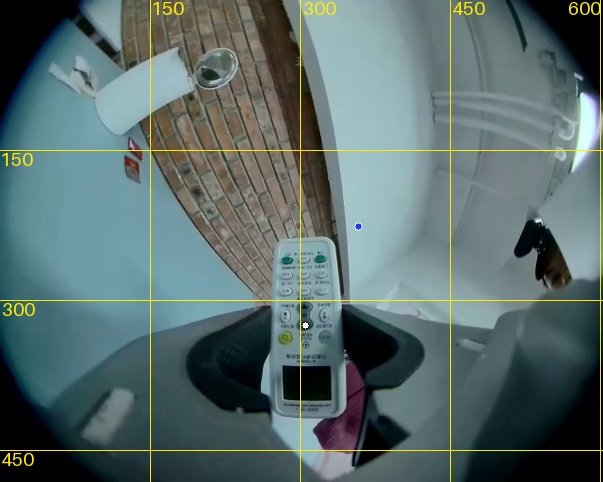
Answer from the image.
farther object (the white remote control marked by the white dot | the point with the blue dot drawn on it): The point with the blue dot drawn on it.
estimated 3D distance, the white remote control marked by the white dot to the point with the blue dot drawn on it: 0.869 m.
